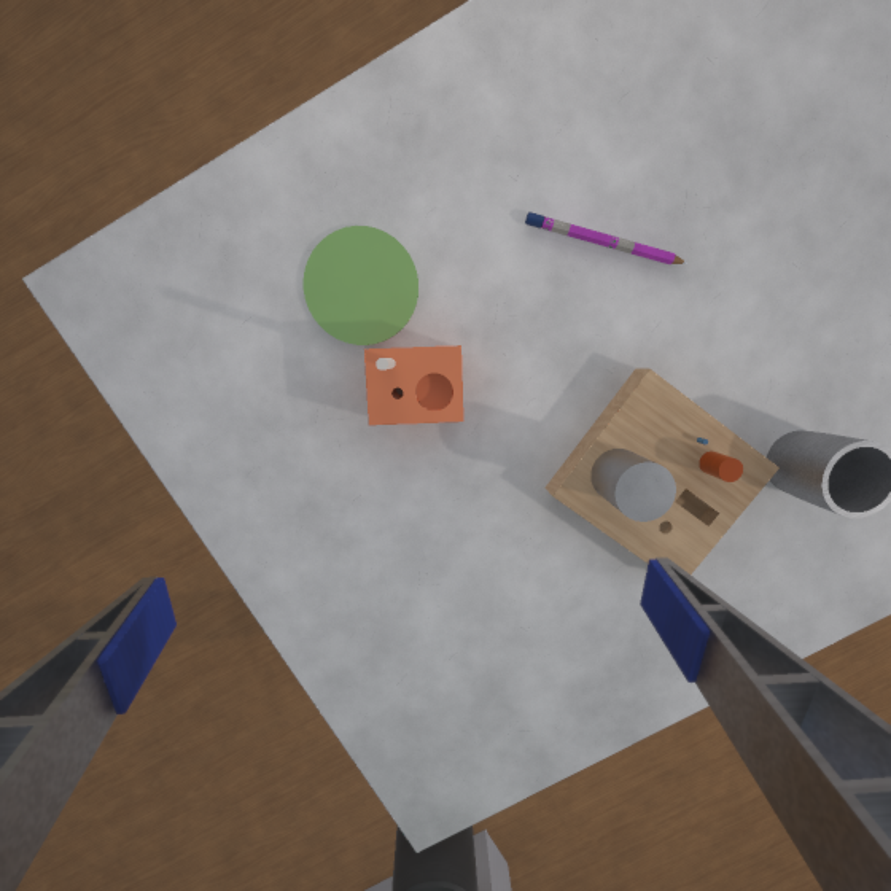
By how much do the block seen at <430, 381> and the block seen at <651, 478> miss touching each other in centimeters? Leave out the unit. 9.8
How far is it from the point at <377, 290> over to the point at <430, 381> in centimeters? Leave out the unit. 8.9
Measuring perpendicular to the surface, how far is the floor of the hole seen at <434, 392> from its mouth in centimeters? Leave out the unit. 1.2
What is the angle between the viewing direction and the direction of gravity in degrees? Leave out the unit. 10
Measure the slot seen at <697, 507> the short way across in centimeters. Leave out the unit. 1.4
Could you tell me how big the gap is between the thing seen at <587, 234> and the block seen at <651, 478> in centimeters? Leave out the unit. 8.6
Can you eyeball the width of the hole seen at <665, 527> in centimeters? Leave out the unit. 1.1
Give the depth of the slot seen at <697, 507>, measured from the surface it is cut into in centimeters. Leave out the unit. 1.7
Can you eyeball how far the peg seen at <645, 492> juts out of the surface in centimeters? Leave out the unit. 5.6
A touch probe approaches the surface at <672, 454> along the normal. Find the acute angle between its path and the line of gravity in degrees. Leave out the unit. 0
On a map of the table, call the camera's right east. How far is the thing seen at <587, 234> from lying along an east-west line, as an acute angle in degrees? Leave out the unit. 14
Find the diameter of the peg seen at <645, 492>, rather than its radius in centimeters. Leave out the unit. 4.4
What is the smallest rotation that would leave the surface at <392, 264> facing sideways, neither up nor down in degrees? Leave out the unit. 90
